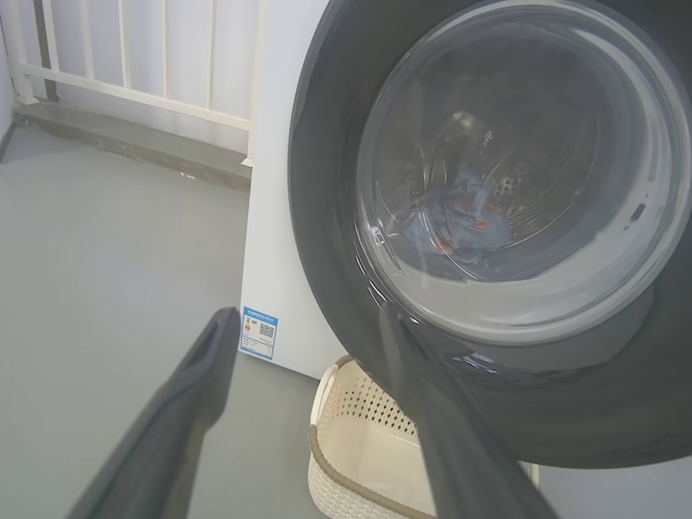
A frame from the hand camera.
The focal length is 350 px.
1. From this vantage point, how far off is pixel (x=273, y=409)?
Approximately 0.595 metres.
2. What's the camera depth reading for the white railing @ (x=166, y=65)?
Approximately 1.161 metres.
3. Give the depth of the basket @ (x=356, y=432) relative to the camera.
Approximately 0.606 metres.
4. Check whether the distance from the camera to pixel (x=281, y=479) exceeds 1.1 metres.
No.
5. Between pixel (x=296, y=282) and pixel (x=644, y=76), which is nearer the lens?
Pixel (x=644, y=76).
6. What's the range from the camera to pixel (x=471, y=96)?
Approximately 0.422 metres.
7. Quick check: how far is the white railing @ (x=166, y=65) from the basket @ (x=356, y=432)?
Approximately 1.283 metres.
